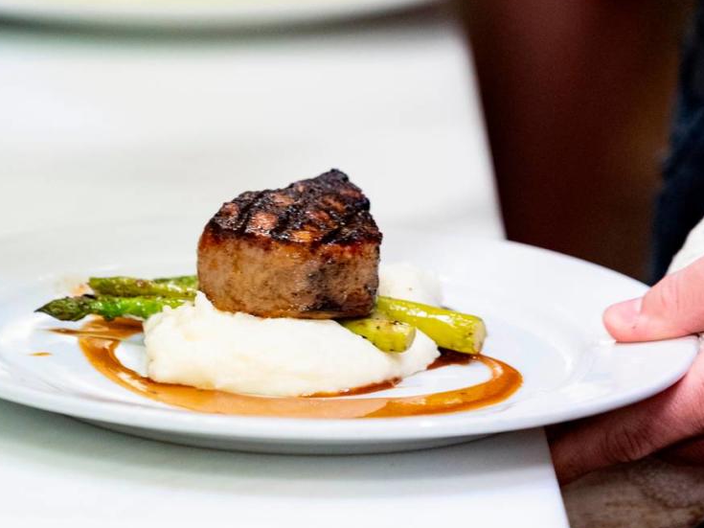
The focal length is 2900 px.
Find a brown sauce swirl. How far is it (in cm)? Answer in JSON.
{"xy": [293, 406], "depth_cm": 95.0}
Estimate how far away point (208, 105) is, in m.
1.361
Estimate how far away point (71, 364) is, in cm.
98.0
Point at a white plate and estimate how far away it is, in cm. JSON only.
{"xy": [478, 275], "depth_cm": 106.0}
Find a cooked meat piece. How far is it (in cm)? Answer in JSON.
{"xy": [293, 251], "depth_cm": 96.6}
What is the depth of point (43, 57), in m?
1.437
